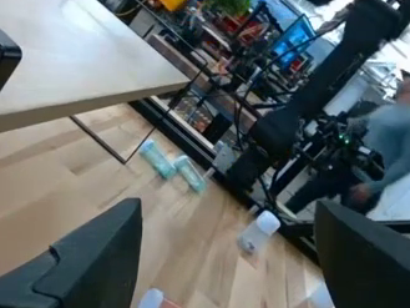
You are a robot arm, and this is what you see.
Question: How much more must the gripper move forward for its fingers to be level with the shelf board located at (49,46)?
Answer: The approach depth from the fingertips to the shelf board located at (49,46) is about 0.167 metres.

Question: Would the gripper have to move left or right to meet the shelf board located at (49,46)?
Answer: The lateral correction needed for the shelf board located at (49,46) is to the left.

